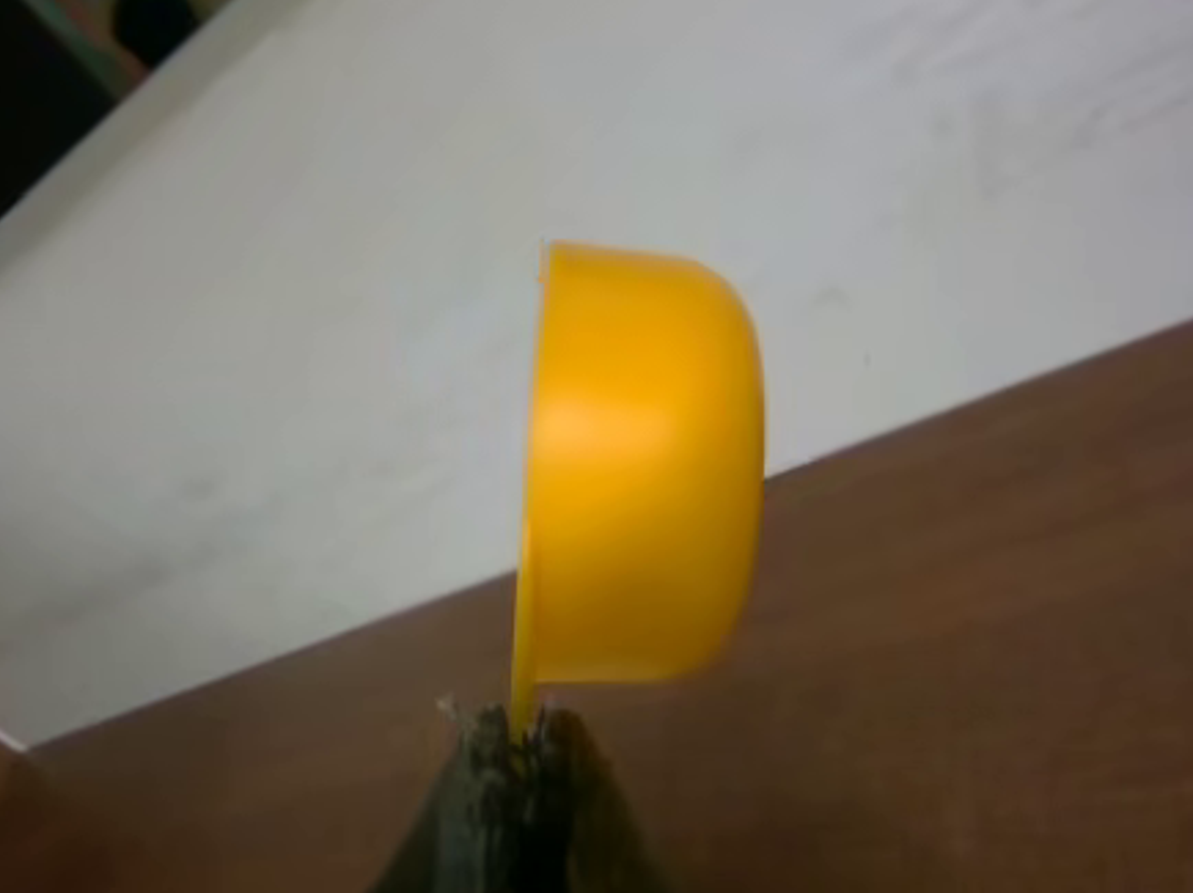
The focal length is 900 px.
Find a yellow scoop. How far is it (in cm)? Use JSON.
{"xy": [644, 451], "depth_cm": 9.3}
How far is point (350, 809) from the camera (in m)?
0.56
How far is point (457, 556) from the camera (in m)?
0.65
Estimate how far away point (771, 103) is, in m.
0.43
